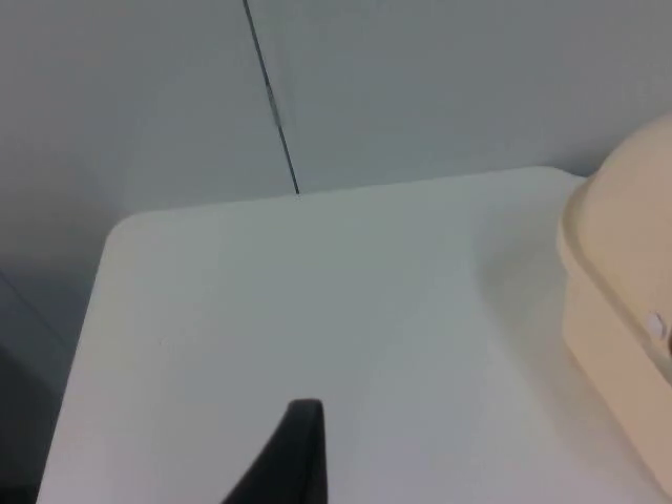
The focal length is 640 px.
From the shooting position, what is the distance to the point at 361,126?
0.648 meters

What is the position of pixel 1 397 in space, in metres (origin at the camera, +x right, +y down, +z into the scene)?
(-0.534, 0.211, 1.026)

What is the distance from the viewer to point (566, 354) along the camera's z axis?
0.549 meters

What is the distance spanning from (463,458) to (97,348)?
0.354 m

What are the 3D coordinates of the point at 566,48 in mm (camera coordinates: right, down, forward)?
(205, -195, 589)

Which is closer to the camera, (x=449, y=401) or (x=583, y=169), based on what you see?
(x=449, y=401)

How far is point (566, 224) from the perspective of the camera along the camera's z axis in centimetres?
46.8

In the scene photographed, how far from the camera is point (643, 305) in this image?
40.2 cm

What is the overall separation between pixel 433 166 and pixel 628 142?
0.284 metres

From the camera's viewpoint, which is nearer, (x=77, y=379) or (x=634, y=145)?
(x=634, y=145)

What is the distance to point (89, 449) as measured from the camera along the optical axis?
549 mm

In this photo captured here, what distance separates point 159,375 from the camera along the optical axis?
588 millimetres

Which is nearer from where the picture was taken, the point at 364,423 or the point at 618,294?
the point at 618,294

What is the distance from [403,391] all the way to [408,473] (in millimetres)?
71

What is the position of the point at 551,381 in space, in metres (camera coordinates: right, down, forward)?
(0.175, 0.097, 0.535)

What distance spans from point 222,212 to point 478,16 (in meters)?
0.336

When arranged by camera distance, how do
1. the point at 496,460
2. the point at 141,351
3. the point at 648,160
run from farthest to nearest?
1. the point at 141,351
2. the point at 496,460
3. the point at 648,160

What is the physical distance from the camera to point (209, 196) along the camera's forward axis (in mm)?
717

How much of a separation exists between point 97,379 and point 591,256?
43.7cm

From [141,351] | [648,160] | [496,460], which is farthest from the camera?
[141,351]

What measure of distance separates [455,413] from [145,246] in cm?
37.7

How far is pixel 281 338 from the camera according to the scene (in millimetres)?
597

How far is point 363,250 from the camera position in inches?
25.82
